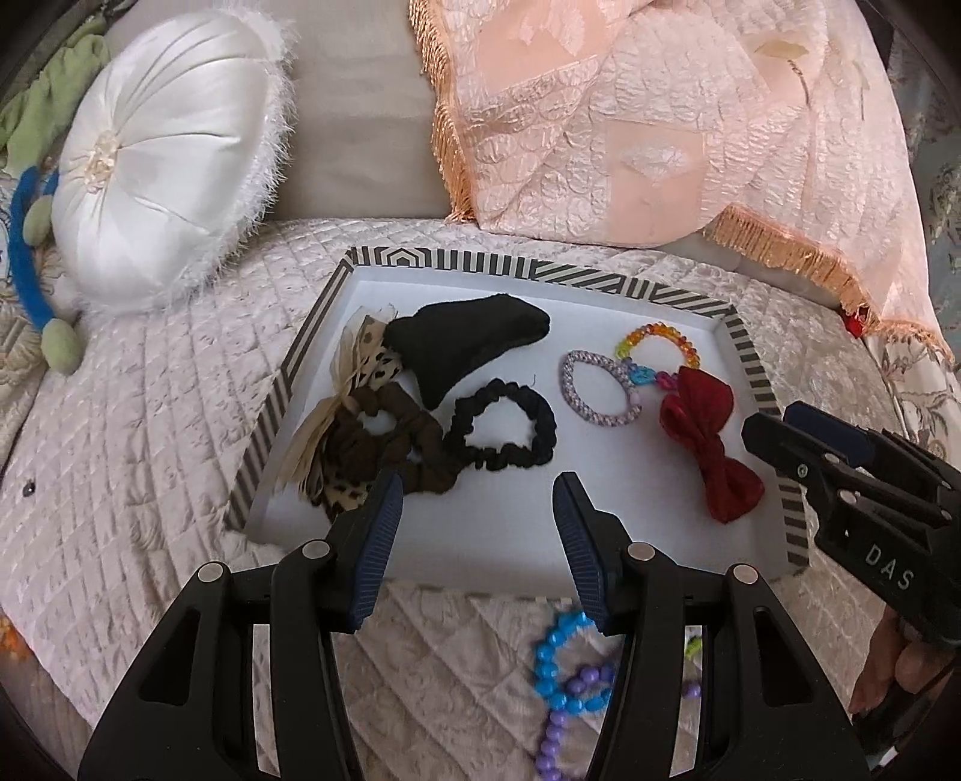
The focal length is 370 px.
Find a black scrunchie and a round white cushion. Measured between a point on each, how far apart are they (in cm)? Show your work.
Black scrunchie: pixel (525, 397), depth ~ 21.0 cm
Round white cushion: pixel (215, 134), depth ~ 19.2 cm
Difference across the image ~ 32.9 cm
Depth difference = 21.0 - 19.2 = 1.8 cm
Straight-line distance = sqrt(difference across the image**2 + depth difference**2) = sqrt(32.9**2 + 1.8**2) = 32.9 cm
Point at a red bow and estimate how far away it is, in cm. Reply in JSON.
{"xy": [692, 416], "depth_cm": 19.0}
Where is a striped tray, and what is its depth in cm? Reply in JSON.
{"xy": [635, 473], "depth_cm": 19.4}
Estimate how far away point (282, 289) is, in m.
0.28
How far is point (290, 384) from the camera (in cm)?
19.3
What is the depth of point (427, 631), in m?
0.14
